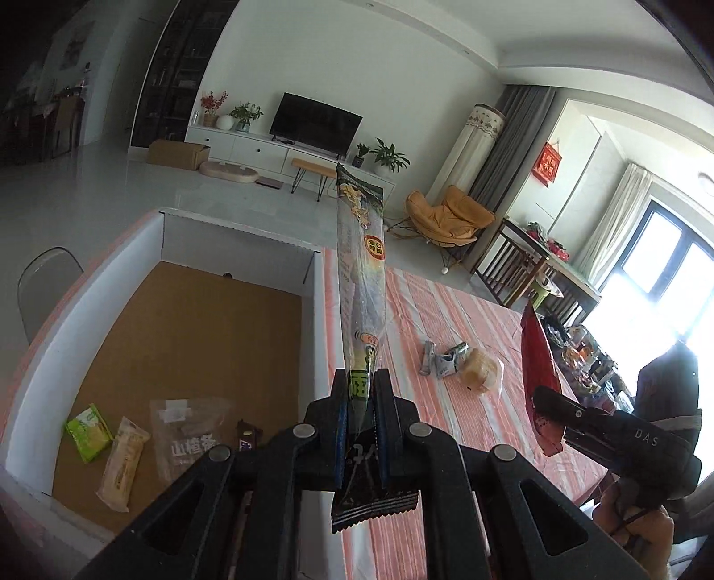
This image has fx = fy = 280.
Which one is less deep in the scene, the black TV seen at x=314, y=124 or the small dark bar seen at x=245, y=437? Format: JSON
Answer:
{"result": "small dark bar"}
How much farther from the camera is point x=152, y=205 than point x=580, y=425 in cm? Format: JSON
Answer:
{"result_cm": 133.9}
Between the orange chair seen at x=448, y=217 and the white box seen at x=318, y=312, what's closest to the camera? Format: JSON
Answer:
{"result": "white box"}
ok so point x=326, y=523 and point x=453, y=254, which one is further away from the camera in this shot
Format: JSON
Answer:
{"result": "point x=453, y=254"}
